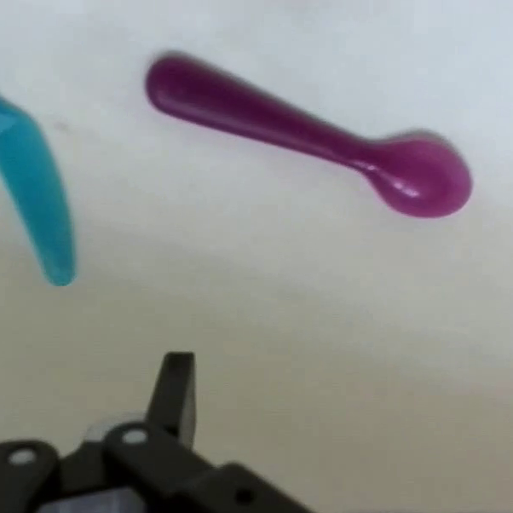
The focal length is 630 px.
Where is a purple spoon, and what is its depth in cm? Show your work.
Location: (412, 167)
Edge pixels: (146, 87), (470, 192)
Span in the image = √((470 − 146)² + (192 − 87)²) = 341 px
Physical span ≈ 15.5 cm
Distance from the camera = focal length × physical span ÷ span in the image = 630 × 15.5 ÷ 341 = 28.6 cm
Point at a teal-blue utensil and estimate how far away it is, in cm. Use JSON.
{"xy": [8, 130], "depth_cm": 25.7}
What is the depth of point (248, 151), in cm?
27.5
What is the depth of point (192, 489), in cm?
9.3
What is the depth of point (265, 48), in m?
0.26
